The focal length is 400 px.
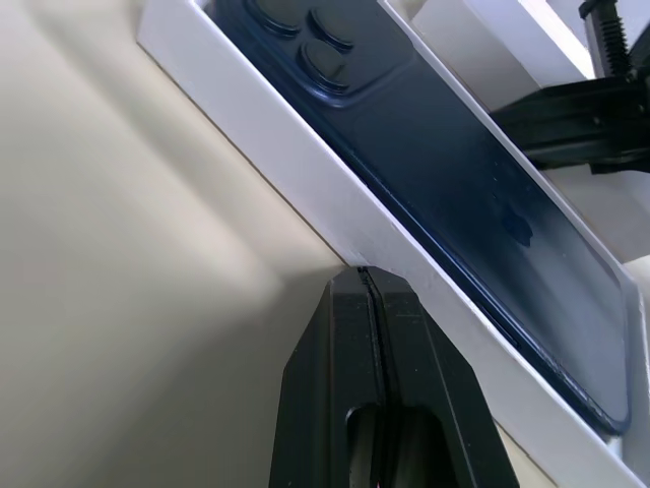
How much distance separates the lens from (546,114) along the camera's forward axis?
0.157m

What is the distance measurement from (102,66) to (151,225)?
0.046 metres

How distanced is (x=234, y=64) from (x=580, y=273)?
0.124 m

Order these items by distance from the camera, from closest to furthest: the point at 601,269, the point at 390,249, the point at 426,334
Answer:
the point at 426,334
the point at 390,249
the point at 601,269

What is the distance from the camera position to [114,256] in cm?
7.9

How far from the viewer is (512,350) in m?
0.089

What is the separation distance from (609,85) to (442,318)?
0.128 metres

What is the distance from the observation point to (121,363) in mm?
72

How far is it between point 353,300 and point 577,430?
6.4 centimetres

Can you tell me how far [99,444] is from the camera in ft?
0.216

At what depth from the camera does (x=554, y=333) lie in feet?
0.330

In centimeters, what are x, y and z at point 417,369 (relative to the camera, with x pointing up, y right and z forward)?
(-1.8, 1.4, 6.0)

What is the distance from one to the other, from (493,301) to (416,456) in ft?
0.156

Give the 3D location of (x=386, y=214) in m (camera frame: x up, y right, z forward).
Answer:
(0.008, 0.013, 0.088)

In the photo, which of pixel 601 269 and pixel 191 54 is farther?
pixel 601 269

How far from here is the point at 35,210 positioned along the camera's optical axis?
7.5 cm

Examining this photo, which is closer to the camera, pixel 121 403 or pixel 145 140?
pixel 121 403

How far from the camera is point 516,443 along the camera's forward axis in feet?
0.338

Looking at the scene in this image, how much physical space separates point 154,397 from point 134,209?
0.129 feet

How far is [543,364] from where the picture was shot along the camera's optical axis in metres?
0.094

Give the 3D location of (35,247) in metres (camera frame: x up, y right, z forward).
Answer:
(0.000, -0.054, 0.073)

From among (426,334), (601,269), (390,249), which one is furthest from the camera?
(601,269)

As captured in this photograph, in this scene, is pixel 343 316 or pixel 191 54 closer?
pixel 343 316
